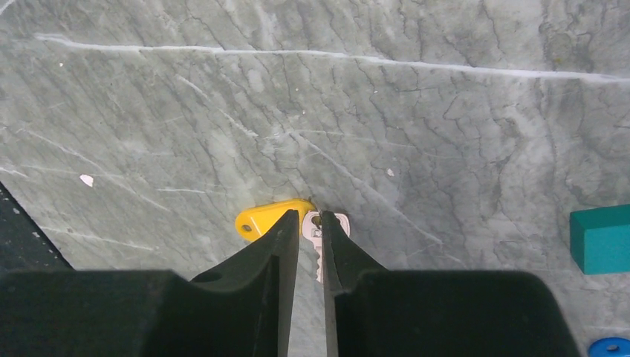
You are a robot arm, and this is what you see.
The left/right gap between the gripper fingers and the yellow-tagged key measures 0.029 metres to the left.
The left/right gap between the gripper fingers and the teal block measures 0.120 metres to the right.
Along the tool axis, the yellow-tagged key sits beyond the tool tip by 0.014 metres.
